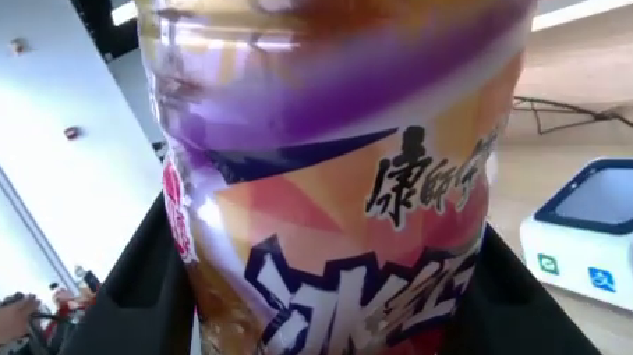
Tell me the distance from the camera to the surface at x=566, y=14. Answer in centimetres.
around 61.5 centimetres
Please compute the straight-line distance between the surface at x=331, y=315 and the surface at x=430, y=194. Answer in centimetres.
around 2.5 centimetres
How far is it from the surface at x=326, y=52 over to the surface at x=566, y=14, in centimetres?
around 67.0 centimetres
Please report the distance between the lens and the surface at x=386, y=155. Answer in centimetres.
around 6.4 centimetres
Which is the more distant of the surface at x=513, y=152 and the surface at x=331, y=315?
the surface at x=513, y=152
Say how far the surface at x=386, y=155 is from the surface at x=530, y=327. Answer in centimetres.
around 4.1 centimetres
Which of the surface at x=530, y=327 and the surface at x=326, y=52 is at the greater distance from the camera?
the surface at x=530, y=327
